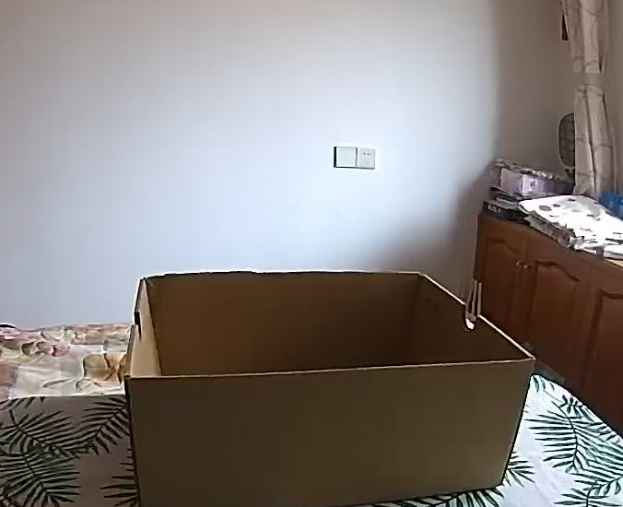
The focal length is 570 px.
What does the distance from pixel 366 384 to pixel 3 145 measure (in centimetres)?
201.8

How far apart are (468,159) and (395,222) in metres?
0.43

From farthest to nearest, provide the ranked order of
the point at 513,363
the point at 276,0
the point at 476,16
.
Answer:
1. the point at 476,16
2. the point at 276,0
3. the point at 513,363

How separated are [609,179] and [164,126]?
1724 mm

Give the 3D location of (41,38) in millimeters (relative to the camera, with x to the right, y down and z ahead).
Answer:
(-961, -864, 1863)

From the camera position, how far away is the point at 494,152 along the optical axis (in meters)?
2.38

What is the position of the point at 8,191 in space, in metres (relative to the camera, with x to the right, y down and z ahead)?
(-1.141, -0.287, 1.958)

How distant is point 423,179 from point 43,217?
5.010ft

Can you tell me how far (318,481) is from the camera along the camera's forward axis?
38.8 centimetres

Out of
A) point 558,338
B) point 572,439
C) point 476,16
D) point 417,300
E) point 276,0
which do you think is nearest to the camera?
point 572,439

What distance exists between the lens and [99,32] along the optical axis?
6.286ft

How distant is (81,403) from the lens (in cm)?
53.1

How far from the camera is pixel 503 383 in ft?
1.32

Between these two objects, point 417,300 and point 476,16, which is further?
point 476,16

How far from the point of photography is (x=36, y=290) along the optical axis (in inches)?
81.62

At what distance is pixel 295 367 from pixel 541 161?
2197 millimetres

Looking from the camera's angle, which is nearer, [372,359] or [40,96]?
[372,359]

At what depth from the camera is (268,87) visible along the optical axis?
2119 millimetres

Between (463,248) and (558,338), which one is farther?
(463,248)

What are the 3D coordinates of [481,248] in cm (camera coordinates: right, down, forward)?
(74.0, -4.4, 240.4)

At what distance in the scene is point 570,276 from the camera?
182.1 centimetres

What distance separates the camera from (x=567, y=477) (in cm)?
45.5

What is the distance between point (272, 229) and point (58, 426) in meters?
1.79
